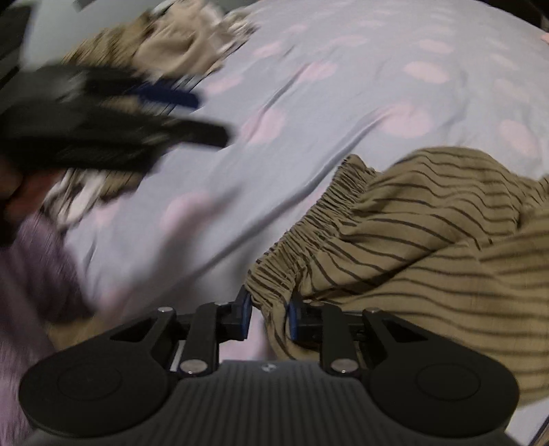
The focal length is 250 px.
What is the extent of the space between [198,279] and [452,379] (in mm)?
232

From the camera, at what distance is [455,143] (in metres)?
0.227

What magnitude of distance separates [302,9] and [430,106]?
24.83 inches

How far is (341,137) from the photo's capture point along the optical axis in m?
0.273

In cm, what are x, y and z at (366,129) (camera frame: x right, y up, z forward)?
(11.0, 11.4, 26.9)

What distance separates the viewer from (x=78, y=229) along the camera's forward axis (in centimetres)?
35.7

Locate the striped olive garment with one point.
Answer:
(428, 240)

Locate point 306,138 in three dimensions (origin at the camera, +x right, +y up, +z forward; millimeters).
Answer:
(41, 105, 287)

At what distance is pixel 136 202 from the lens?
328 mm

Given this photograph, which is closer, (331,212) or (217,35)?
(331,212)

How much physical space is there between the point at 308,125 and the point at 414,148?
131 mm

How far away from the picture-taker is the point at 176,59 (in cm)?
40.8

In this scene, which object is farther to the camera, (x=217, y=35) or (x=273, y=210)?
(x=217, y=35)

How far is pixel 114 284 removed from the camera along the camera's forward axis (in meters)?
0.273

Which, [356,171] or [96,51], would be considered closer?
[356,171]

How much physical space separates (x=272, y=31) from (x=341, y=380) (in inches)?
27.86

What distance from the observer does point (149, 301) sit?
24.6cm

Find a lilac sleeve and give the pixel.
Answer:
(31, 268)

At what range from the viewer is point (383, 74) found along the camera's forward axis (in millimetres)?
313
